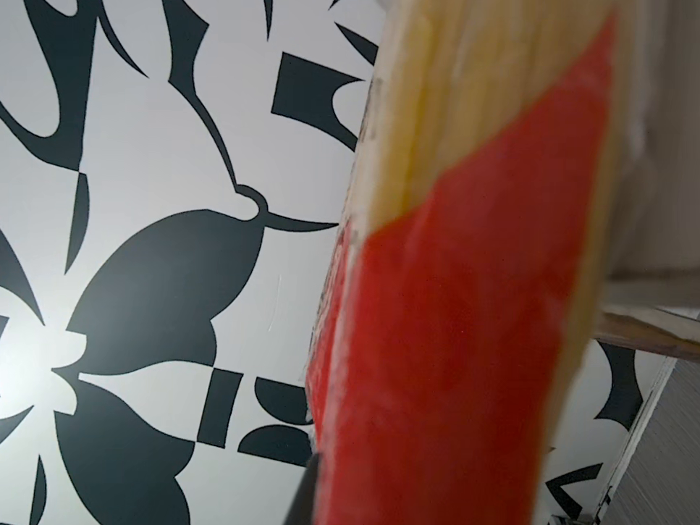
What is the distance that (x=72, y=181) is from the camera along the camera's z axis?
50.2 centimetres

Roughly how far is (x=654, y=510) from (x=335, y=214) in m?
0.416

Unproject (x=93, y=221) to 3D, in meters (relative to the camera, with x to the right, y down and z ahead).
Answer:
(-0.251, -0.041, 0.516)

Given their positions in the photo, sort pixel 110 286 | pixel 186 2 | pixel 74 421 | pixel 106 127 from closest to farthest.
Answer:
1. pixel 186 2
2. pixel 106 127
3. pixel 110 286
4. pixel 74 421

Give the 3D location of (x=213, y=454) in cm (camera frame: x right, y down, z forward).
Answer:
(-15.3, 20.3, 61.5)

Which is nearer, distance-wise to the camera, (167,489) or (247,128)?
(247,128)

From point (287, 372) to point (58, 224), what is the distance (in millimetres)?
271

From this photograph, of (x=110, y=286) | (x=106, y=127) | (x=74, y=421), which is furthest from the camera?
(x=74, y=421)

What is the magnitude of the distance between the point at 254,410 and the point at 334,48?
1.257ft

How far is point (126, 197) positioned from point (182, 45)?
151 millimetres

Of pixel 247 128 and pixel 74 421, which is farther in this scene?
pixel 74 421

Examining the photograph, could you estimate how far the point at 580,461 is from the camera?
2.003ft

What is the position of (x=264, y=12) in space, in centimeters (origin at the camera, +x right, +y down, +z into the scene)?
(-7.7, -21.6, 43.9)

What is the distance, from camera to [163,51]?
454mm

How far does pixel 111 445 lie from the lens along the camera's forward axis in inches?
24.11

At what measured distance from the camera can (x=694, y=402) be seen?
446 mm

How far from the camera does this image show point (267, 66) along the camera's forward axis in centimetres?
45.6

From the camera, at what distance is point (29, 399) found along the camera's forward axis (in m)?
0.593

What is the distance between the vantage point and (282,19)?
440mm

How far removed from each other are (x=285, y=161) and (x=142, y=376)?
0.277m

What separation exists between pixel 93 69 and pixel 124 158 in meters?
0.079

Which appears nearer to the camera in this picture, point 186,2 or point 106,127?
point 186,2

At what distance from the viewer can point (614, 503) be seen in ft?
1.743
